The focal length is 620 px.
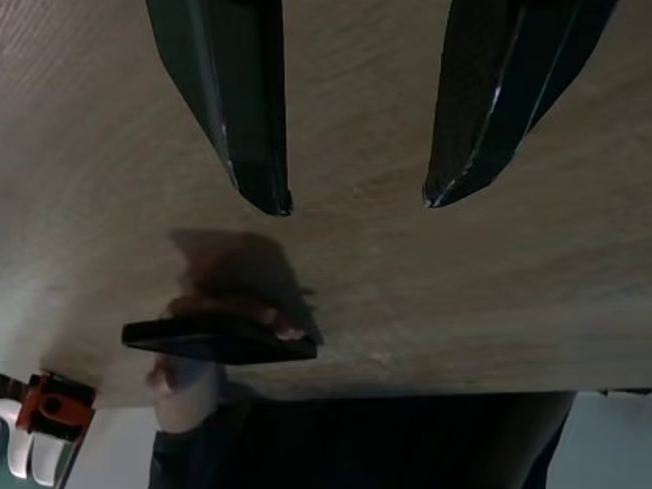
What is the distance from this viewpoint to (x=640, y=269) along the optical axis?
11.63 inches

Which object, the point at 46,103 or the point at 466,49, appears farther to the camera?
the point at 46,103

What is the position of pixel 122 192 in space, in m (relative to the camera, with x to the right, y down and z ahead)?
(-0.115, -0.029, 0.348)

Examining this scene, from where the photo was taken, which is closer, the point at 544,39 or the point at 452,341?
the point at 544,39

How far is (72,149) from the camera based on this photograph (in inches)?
12.56

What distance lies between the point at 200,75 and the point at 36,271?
47.9 centimetres

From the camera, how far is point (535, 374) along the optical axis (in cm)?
43.8

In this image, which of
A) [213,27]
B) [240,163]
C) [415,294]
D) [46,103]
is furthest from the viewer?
[415,294]

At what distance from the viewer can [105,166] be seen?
326 mm

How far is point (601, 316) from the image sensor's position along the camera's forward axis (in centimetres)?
34.3

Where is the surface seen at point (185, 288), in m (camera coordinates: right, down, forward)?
(-0.104, 0.032, 0.454)

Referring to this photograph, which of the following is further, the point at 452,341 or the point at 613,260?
the point at 452,341

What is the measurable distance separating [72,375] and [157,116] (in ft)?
2.130

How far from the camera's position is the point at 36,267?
488mm

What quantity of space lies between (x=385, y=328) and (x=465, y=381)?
9.9 cm

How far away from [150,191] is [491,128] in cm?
28.3

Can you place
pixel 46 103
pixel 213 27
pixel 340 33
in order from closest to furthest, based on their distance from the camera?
pixel 213 27 < pixel 340 33 < pixel 46 103

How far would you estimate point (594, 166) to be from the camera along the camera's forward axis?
24.3cm

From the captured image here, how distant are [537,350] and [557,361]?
19mm

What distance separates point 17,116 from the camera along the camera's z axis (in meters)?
0.303

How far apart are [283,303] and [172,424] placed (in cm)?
27.9

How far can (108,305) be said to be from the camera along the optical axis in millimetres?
531

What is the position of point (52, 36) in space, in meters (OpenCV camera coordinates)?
(-0.109, -0.083, 0.246)
